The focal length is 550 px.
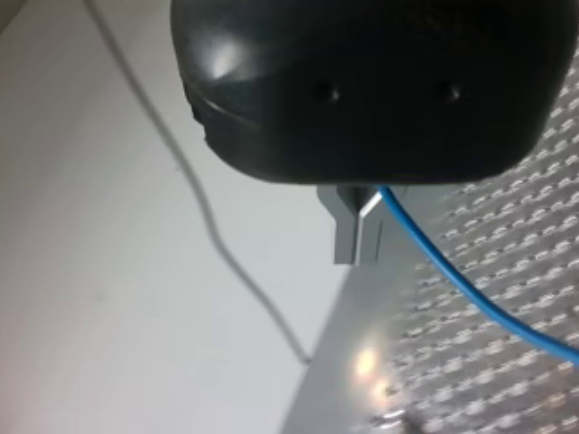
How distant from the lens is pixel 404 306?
377mm

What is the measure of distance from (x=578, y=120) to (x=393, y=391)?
9.42 inches

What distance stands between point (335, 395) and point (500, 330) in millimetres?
116

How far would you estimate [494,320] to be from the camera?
13.74 inches

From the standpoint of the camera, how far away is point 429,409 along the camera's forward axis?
13.30 inches

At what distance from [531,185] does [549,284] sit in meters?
0.077

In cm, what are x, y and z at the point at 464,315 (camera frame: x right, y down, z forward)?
(11.6, 6.5, 35.9)

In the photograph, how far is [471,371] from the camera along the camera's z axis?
340 mm

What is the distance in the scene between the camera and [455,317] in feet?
1.183

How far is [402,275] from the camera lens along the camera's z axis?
389 millimetres

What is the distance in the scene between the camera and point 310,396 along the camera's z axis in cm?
37.0

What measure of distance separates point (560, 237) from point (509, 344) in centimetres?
8.2

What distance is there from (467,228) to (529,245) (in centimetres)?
4.2

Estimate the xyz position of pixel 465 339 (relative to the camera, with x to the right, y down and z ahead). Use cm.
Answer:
(11.4, 7.9, 35.1)

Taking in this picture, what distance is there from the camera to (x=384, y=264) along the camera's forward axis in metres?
0.398

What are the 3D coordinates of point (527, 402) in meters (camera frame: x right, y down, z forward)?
(0.142, 0.110, 0.320)

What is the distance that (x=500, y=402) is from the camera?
1.067 feet
